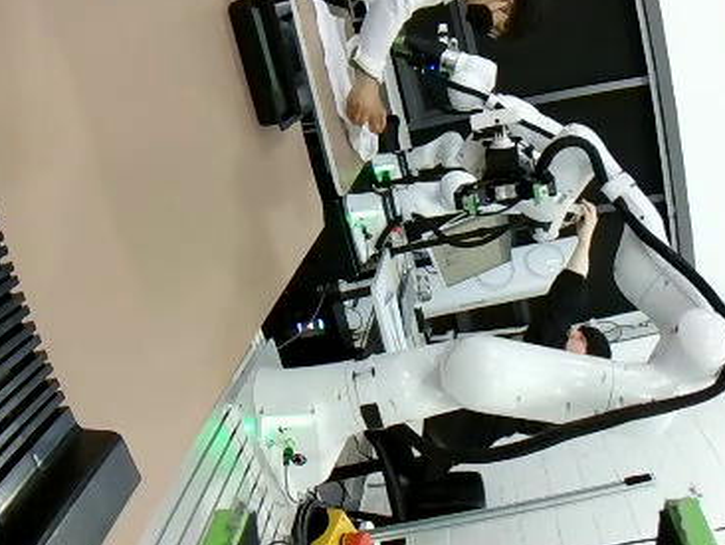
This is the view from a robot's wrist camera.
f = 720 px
Operator: Please report how much more distance separates the camera from the spot at pixel 664,442 than from the spot at pixel 90,228.
Robot: Estimated 3.623 m.
Operator: Can you tell me which is farther away, the spot at pixel 676,280 or the spot at pixel 143,129?
Robot: Probably the spot at pixel 676,280.
Operator: Give the depth of the spot at pixel 280,462 relative to the camera.
Robot: I'd say 1.023 m.
Operator: Tell me how far into the scene the spot at pixel 252,266 sits, measured from the camera.
Robot: About 0.763 m.
Operator: Is the spot at pixel 208,324 less than 1 m from the camera?
Robot: Yes
